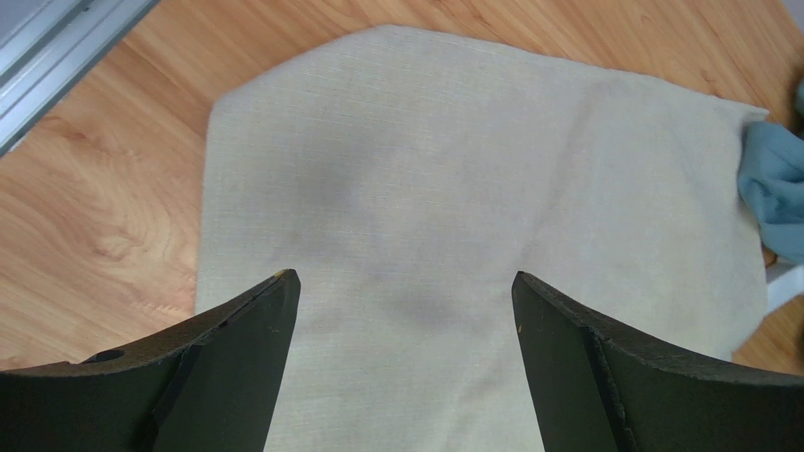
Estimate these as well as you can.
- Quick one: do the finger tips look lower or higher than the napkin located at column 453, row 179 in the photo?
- lower
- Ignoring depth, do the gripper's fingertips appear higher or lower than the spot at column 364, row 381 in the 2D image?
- higher
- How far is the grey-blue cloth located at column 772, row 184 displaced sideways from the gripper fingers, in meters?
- right 0.336 meters
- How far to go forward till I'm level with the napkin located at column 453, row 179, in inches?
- 5.3 inches
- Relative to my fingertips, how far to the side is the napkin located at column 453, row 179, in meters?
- right 0.032 meters
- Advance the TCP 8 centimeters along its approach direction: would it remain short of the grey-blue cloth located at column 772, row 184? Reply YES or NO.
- YES
